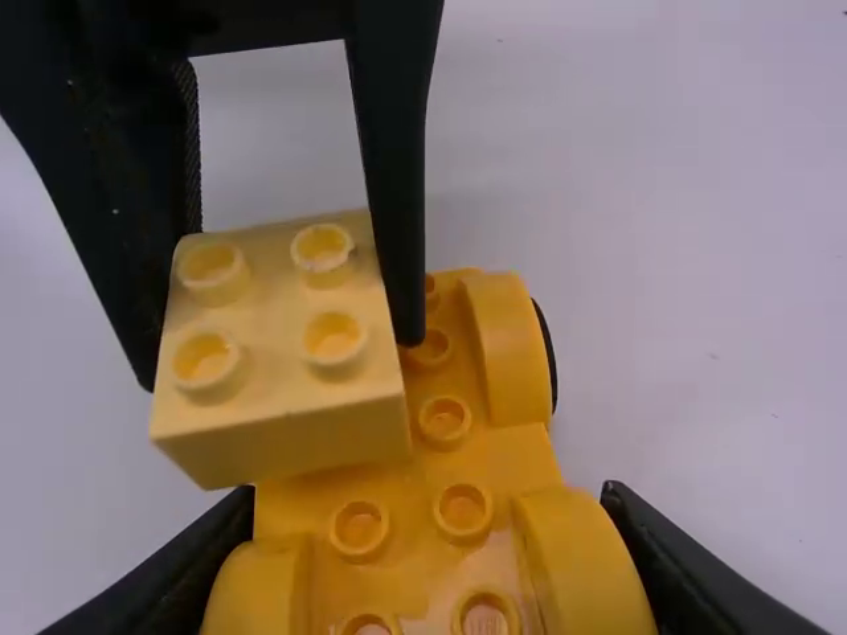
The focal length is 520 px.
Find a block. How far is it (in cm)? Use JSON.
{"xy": [281, 377], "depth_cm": 6.9}
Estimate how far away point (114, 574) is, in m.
0.100
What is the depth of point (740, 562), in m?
0.096
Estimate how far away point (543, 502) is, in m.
0.076
